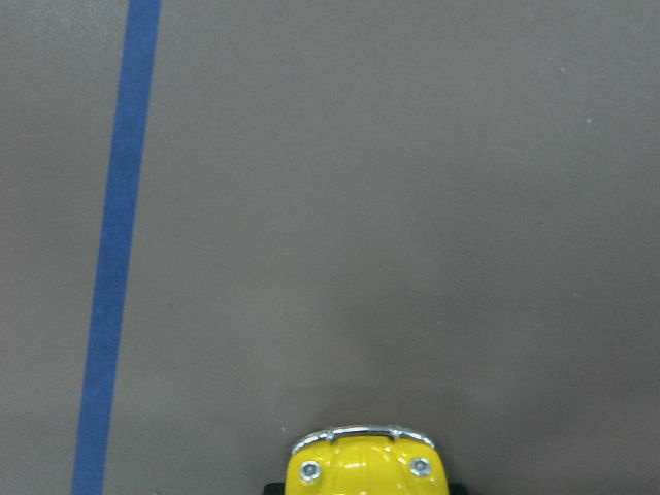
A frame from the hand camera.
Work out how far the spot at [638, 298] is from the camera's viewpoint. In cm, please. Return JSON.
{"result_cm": 15.2}
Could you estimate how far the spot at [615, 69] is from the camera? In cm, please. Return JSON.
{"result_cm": 14.8}
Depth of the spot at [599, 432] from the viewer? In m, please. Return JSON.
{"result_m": 0.154}
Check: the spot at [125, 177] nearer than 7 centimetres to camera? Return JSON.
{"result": false}
